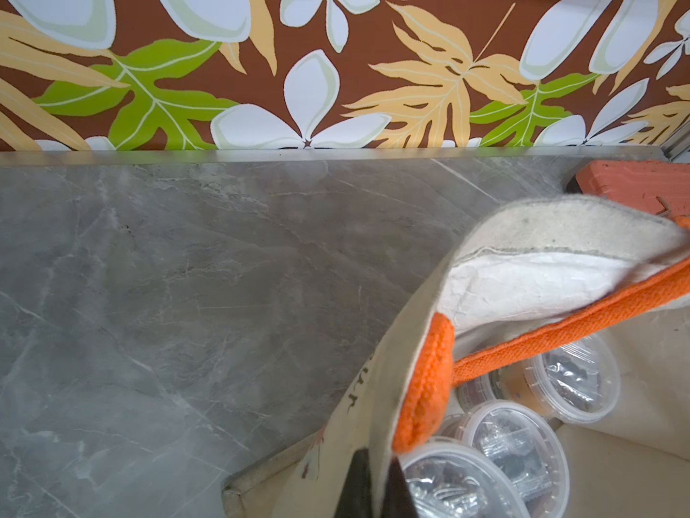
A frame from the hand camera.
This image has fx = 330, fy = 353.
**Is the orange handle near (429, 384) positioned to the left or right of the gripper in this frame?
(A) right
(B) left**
A

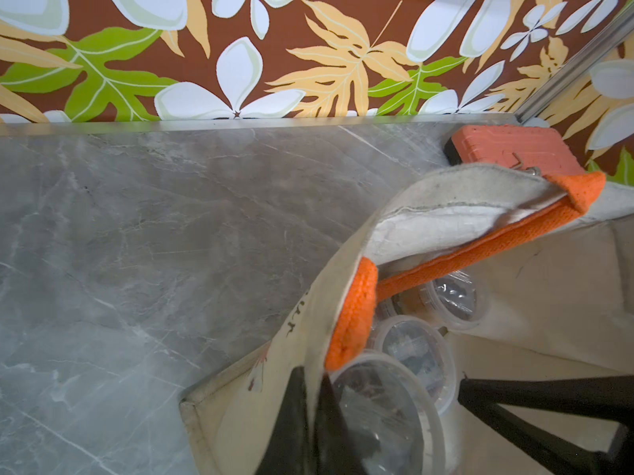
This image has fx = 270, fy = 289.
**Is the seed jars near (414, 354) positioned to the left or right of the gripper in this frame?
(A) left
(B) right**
B

